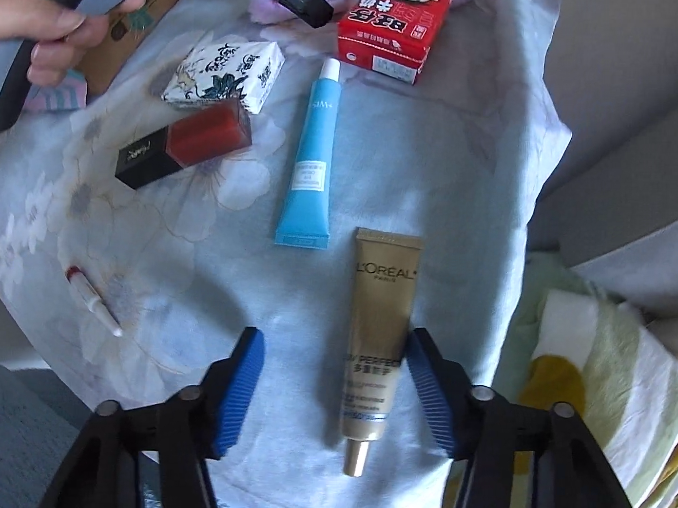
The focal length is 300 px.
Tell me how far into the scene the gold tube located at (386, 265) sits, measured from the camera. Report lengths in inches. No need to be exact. 5 inches.
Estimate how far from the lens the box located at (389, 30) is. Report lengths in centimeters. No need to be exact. 12 centimeters.
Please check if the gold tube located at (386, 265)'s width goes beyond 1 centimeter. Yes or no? Yes.
